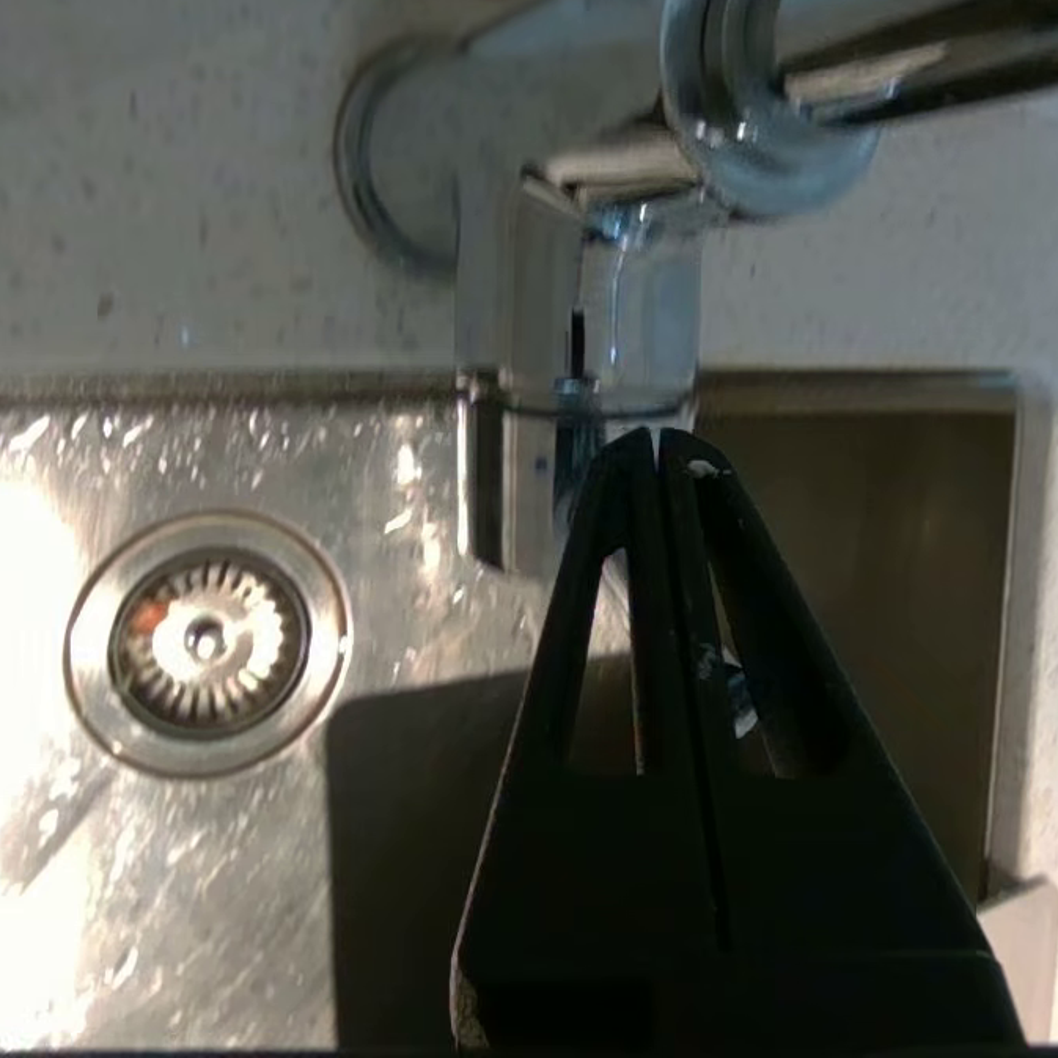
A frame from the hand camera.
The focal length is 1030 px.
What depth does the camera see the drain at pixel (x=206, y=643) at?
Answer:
Maybe 41.6cm.
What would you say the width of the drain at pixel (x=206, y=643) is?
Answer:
About 10.9cm, judging by the image.
